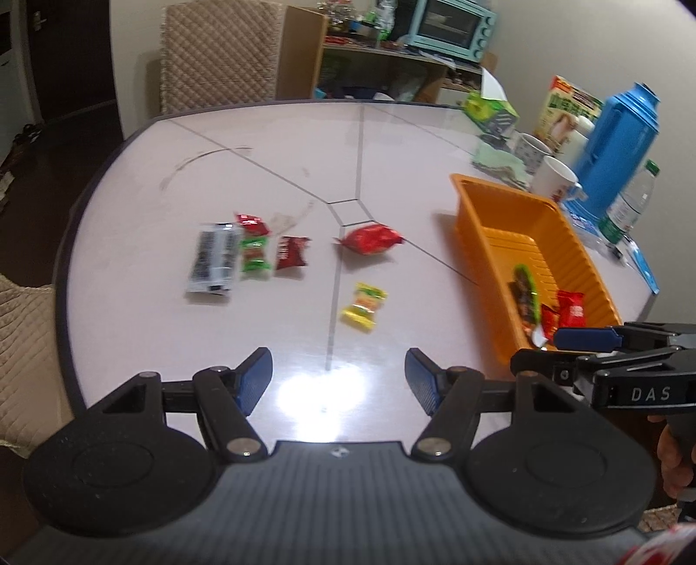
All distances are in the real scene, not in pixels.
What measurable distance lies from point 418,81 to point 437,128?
0.80 metres

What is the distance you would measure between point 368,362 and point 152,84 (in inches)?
56.29

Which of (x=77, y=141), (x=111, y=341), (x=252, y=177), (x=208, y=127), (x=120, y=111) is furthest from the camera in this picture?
(x=77, y=141)

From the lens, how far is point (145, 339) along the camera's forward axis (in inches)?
10.33

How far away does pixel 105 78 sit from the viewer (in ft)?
5.78

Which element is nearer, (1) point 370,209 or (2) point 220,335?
(2) point 220,335

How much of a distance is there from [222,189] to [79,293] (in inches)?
9.11

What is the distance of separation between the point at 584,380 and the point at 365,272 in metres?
0.26

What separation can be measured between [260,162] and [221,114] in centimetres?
20.2

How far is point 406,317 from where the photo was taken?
33.4 cm

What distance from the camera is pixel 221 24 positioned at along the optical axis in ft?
2.70

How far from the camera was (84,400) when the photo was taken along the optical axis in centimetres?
20.9

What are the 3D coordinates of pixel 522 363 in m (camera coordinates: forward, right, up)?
(0.189, 0.124, -0.060)

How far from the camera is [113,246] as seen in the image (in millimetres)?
318

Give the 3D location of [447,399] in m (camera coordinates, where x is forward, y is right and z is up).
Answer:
(0.080, 0.029, -0.034)

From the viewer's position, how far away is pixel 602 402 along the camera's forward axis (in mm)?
111

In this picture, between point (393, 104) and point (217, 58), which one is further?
point (217, 58)

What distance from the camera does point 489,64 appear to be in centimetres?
120.8

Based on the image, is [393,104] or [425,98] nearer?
[393,104]

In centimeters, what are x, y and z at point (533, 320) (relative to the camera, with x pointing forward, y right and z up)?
(32.7, 22.5, -5.3)

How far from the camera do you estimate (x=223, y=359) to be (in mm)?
270

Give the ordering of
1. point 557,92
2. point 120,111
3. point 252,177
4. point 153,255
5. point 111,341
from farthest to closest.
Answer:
point 120,111, point 557,92, point 252,177, point 153,255, point 111,341

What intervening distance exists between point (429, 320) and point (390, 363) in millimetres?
71
